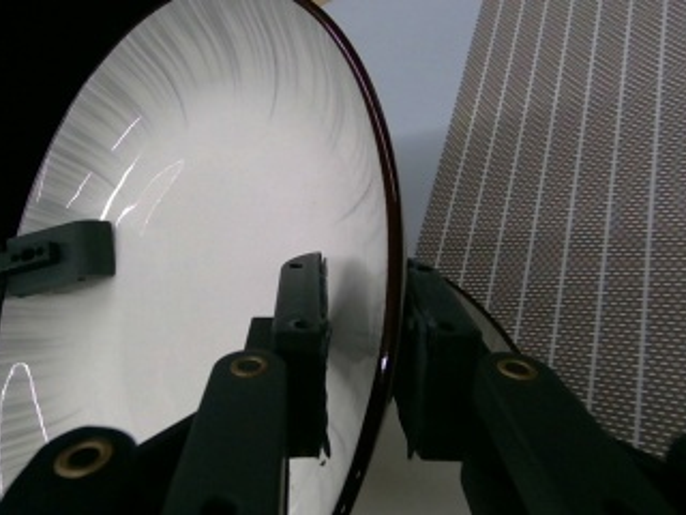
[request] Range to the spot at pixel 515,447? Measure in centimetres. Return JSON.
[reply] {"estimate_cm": 5.8}
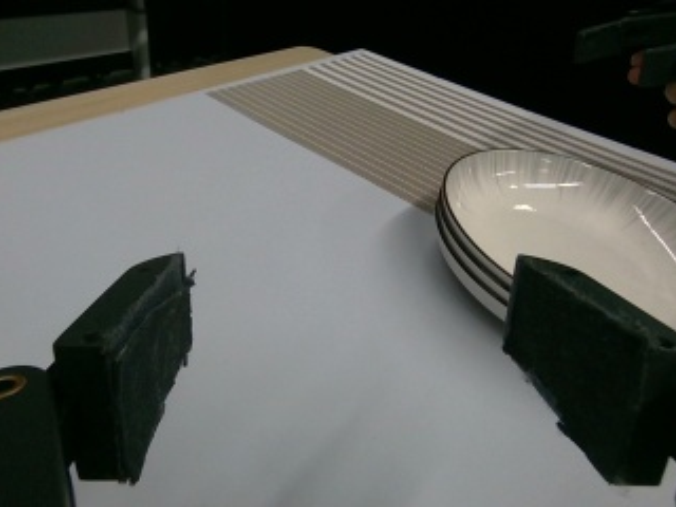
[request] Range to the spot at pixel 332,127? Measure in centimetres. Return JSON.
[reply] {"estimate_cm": 44.4}
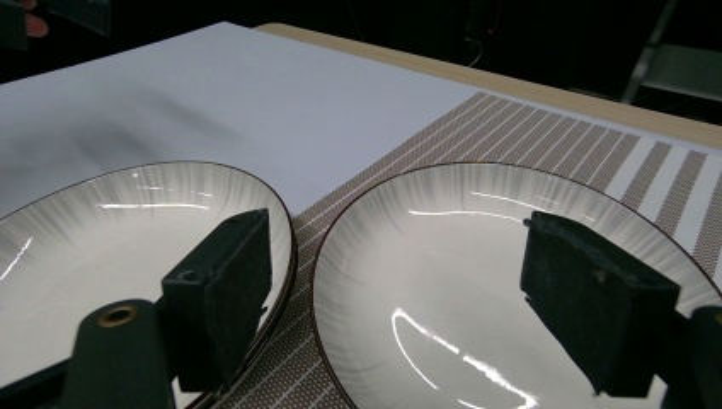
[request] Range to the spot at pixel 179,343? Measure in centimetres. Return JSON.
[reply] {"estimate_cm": 6.5}
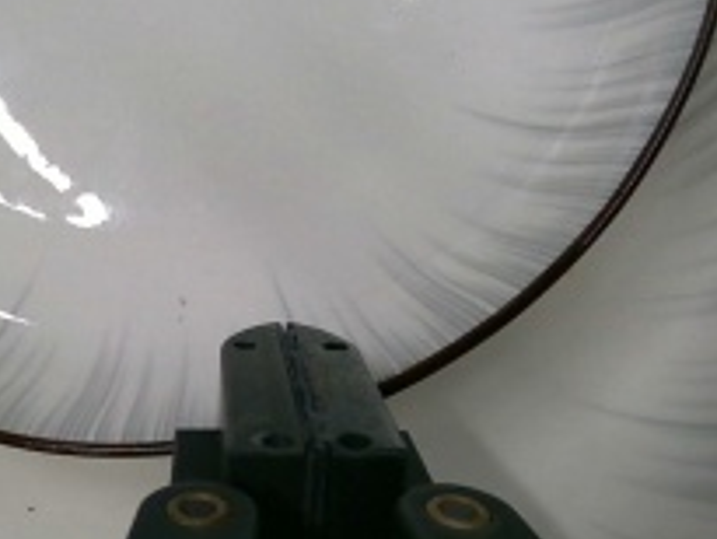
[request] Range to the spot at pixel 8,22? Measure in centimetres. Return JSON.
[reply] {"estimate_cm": 16.1}
